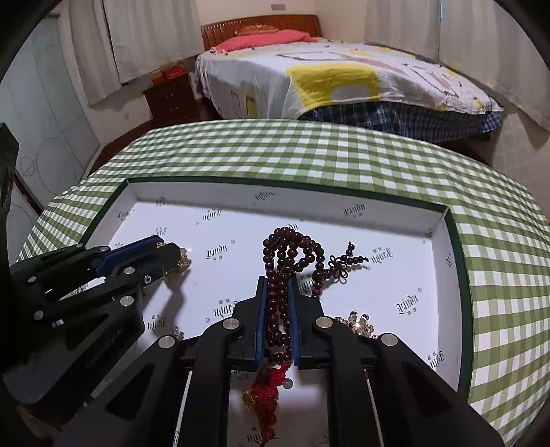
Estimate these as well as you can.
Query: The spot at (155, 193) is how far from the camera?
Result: The camera is 20.7cm from the spot at (155, 193).
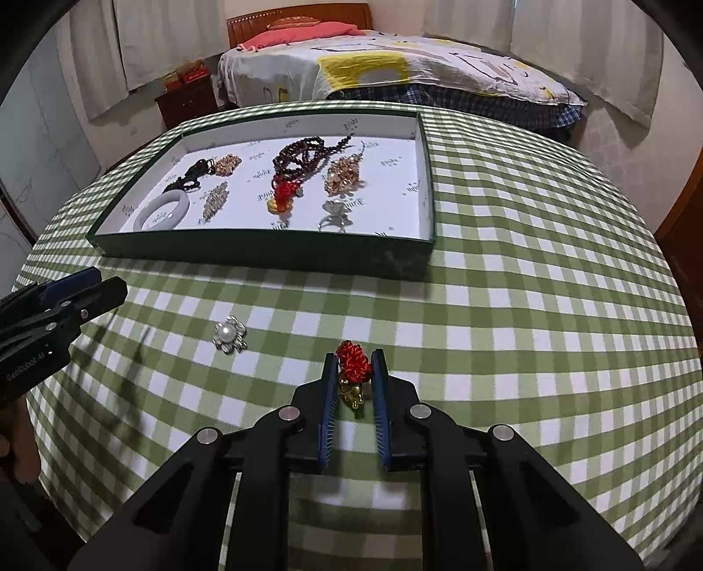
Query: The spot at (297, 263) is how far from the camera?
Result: The camera is 16.5cm from the spot at (297, 263).
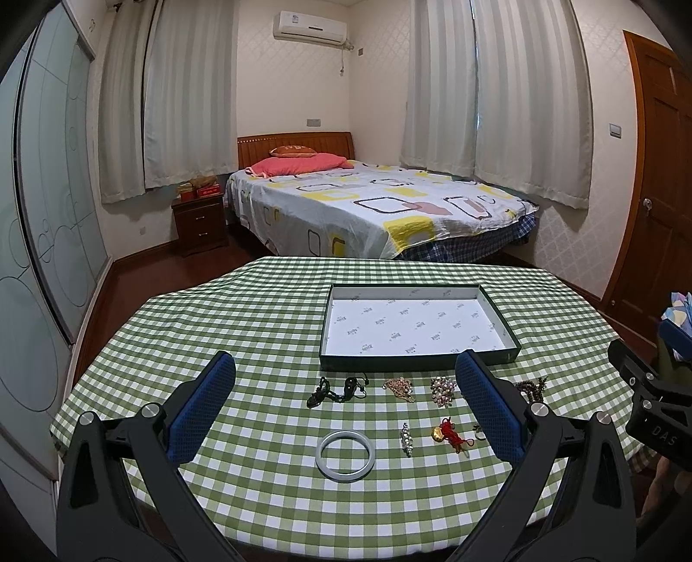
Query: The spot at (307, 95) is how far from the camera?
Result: The camera is 241.1cm from the spot at (307, 95).
